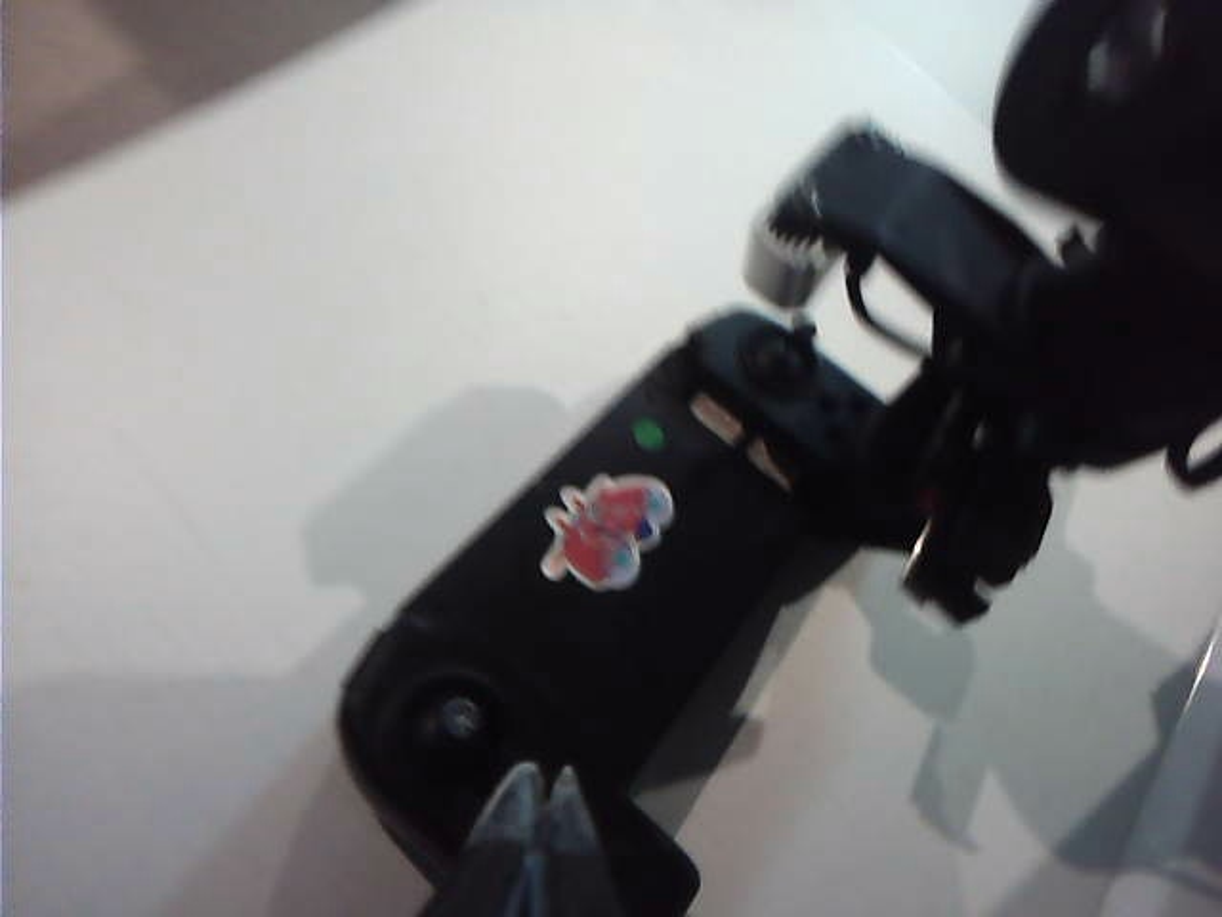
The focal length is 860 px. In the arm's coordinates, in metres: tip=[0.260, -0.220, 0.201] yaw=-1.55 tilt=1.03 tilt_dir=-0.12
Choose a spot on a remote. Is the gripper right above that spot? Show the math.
Remote: at (611, 572)
Where the gripper would land: (442, 891)
Offset right in the image: about 0.039 m
Offset up in the image: about 0.089 m
Image right, in the arm's axes = (cos(yaw), sin(yaw)) = (cos(-1.55), sin(-1.55)) = (0.021, -1.000)
Image up, in the arm's axes = (-sin(yaw), cos(yaw)) = (1.000, 0.021)
Move = offset right * image right + offset up * image up = 0.039 * (0.021, -1.000) + 0.089 * (1.000, 0.021) = (0.090, -0.037) m
Target = tip + move = (0.260, -0.220) + (0.090, -0.037) = (0.350, -0.257) m
Length of the move = sqrt(0.090^2 + (-0.037)^2) = 0.097 m
Lined up (within 0.02 m)? 0.097 >= 0.02, so no
